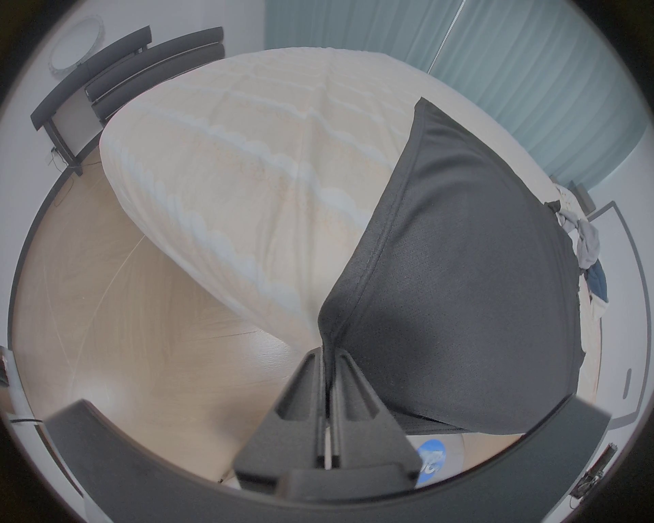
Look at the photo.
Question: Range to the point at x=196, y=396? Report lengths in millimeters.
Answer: about 379mm

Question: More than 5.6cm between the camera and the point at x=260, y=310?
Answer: yes

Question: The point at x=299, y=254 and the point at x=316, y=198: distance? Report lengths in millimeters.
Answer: about 42mm

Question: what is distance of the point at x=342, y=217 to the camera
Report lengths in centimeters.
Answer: about 11.5cm

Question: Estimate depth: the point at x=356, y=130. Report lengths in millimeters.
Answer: about 160mm

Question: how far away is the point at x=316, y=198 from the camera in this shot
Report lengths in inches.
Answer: about 4.6in

